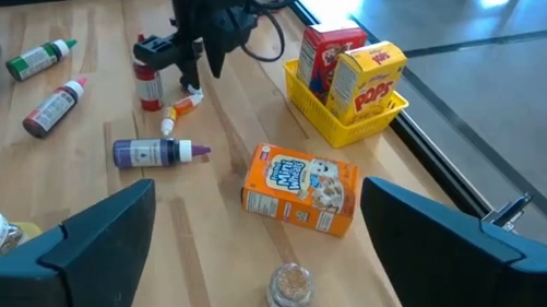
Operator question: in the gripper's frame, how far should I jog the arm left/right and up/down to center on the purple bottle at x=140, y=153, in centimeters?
left: 12.5 cm, down: 11.8 cm
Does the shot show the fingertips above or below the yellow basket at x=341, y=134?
below
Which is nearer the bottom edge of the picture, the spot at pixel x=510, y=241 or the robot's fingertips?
the spot at pixel x=510, y=241
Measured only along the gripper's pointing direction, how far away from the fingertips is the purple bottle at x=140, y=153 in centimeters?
30.3 cm
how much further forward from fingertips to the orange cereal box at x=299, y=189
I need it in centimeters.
24.8 cm
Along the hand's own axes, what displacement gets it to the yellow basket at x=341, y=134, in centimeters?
right: 12.9 cm, down: 10.7 cm, forward: 33.8 cm
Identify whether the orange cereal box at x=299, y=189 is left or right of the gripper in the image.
right
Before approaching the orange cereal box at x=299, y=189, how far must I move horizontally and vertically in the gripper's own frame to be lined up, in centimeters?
right: 6.1 cm, down: 13.7 cm
